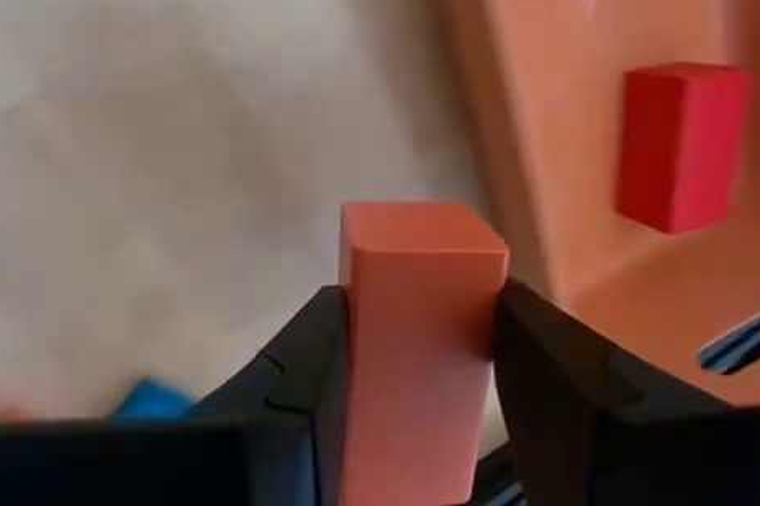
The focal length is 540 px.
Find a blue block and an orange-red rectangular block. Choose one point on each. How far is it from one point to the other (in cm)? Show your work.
Blue block: at (154, 402), depth ≈ 18.3 cm
Orange-red rectangular block: at (423, 254), depth ≈ 9.1 cm
Difference in the image plane ≈ 10.0 cm
Depth difference = 18.3 − 9.1 = 9.2 cm
Total distance = √(difference in the image plane² + depth difference²) = √(10.0² + 9.2²) = 13.6 cm
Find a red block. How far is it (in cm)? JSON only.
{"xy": [685, 97], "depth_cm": 18.7}
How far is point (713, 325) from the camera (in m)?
0.213
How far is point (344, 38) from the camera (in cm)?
17.2
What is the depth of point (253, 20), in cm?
16.2
